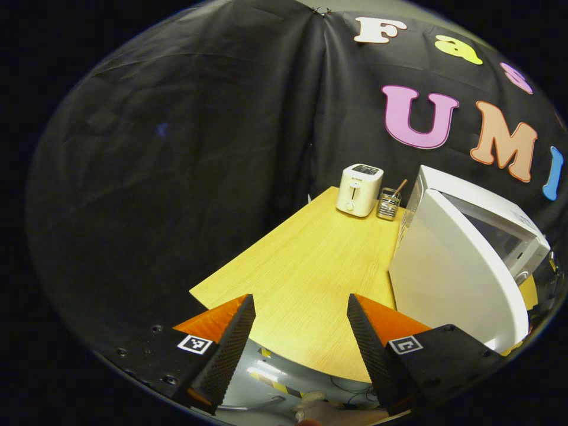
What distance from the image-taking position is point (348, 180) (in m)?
0.569

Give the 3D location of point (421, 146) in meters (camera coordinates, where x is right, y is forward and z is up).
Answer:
(0.527, 0.550, 0.303)

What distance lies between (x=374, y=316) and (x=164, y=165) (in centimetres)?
46.0

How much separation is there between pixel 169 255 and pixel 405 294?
21.80 inches

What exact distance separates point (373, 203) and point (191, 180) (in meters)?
0.592

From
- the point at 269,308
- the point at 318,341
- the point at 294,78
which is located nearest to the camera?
the point at 318,341

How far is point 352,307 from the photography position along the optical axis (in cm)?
12.3

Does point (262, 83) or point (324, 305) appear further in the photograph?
point (262, 83)

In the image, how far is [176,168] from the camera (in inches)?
14.85

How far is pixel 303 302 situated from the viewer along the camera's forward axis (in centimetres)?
31.6

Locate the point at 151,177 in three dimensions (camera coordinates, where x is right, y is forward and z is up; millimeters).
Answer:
(-295, 335, 88)

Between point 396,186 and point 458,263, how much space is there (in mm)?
643

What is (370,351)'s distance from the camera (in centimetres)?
6.6

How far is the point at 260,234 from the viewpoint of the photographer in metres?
0.668

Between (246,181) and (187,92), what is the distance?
1.121 feet

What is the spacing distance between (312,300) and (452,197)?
34.9cm

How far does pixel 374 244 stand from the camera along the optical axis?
47.9cm

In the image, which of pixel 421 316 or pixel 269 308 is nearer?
pixel 421 316

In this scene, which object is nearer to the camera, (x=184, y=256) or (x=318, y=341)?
(x=318, y=341)

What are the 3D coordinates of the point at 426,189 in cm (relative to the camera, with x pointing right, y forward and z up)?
(25.2, 26.6, 5.0)

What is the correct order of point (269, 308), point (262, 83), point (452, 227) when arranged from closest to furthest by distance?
point (452, 227), point (269, 308), point (262, 83)

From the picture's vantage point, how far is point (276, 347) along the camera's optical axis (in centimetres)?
23.1

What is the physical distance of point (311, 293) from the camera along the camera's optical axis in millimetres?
338
